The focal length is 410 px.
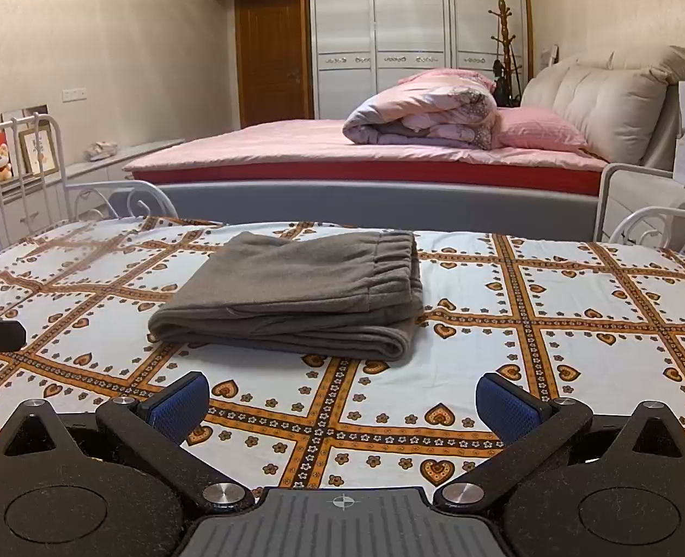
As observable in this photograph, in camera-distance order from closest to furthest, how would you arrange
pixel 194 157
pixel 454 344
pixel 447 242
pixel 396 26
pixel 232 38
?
pixel 454 344 < pixel 447 242 < pixel 194 157 < pixel 396 26 < pixel 232 38

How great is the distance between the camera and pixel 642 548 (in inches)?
1.38

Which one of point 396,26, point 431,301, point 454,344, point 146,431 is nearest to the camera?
point 146,431

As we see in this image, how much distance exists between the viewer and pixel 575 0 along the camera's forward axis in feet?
6.13

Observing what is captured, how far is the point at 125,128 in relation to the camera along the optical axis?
2.87 m

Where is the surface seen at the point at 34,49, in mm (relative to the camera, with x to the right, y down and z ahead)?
(-2110, -1560, 1830)

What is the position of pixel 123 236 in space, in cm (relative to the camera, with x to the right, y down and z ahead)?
(-49.7, -9.4, 82.2)

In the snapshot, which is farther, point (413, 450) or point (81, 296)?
point (81, 296)

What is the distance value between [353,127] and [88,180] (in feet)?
6.03

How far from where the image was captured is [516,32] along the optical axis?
310.1 cm

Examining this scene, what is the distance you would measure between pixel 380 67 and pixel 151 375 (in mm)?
3925

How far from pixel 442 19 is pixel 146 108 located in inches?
113.15

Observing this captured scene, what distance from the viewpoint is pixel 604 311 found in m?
0.46

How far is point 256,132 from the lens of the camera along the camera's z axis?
78.74 inches

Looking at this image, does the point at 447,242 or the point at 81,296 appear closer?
the point at 81,296

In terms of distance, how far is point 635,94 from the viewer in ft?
3.31

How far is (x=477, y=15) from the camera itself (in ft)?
10.29

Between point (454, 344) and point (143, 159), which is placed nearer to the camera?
point (454, 344)

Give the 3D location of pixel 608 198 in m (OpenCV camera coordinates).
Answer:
(0.849, -0.257, 1.075)

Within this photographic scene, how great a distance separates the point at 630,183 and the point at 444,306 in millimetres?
880

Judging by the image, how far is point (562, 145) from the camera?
4.160 feet

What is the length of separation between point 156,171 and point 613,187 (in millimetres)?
1674

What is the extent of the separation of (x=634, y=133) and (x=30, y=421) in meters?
1.54
